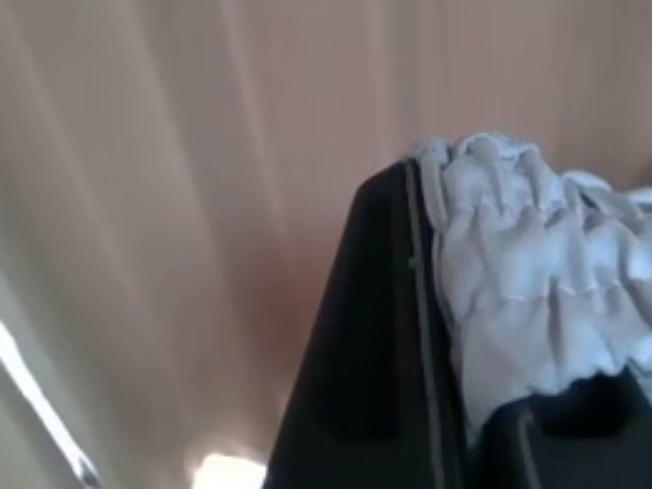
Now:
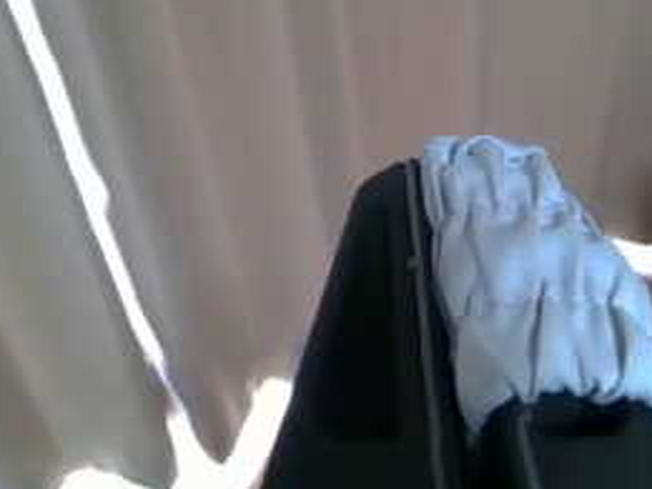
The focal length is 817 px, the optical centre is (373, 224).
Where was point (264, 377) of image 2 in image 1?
[205, 453]
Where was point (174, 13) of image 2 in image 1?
[74, 155]
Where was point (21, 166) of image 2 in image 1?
out of view
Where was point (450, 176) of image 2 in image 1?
on the gripper
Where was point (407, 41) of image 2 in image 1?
[324, 159]
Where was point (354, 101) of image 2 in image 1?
[274, 214]
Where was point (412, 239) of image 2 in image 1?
on the gripper
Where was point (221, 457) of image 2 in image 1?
out of view
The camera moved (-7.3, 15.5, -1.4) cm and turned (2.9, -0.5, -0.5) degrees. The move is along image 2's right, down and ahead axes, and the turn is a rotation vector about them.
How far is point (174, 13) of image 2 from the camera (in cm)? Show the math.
Match in image 1: (74, 155)
Lens distortion: small
Without the rotation = (74, 155) rotated by (-2.9, 0.5, 0.5) degrees = (83, 194)
Shift in y = 194 − 13 = 181 px
Pixels from centre = 194 − 224 = -30 px
Depth = (focal length × move down − pixels from centre × move ahead) / shift = (817 × 15.5 − (-30) × (-1.4)) / 181 = (12663.5 − 42) / 181 = 12621.5 / 181 = 69.7 cm
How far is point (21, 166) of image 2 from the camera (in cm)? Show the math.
Match in image 1: out of view, so can't triangulate
Depth ≈ 66.9 cm
